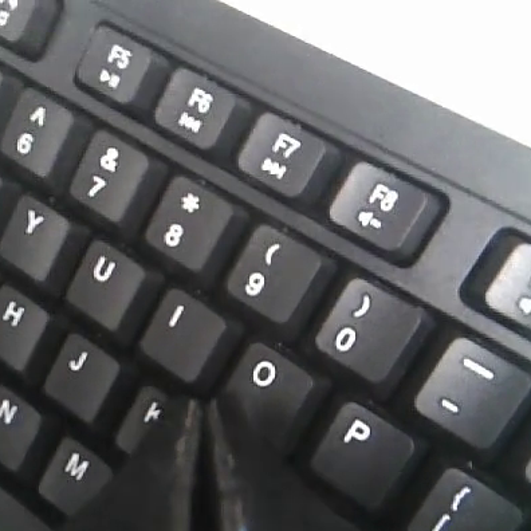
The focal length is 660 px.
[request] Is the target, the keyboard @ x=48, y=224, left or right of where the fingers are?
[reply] left
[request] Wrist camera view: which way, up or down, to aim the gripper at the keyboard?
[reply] up
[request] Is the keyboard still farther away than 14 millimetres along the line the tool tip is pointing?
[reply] Yes
